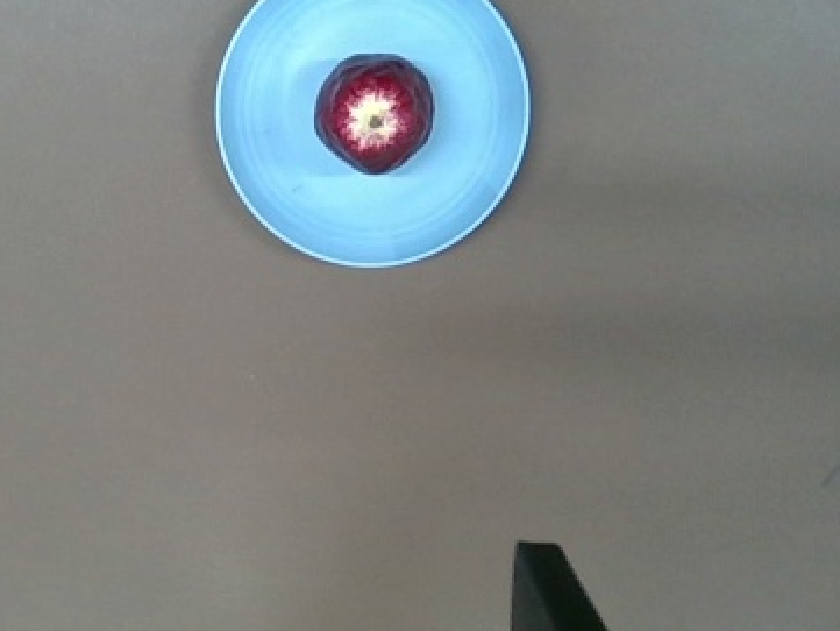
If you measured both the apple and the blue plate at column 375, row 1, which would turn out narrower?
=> apple
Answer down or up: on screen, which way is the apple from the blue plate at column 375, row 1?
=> down
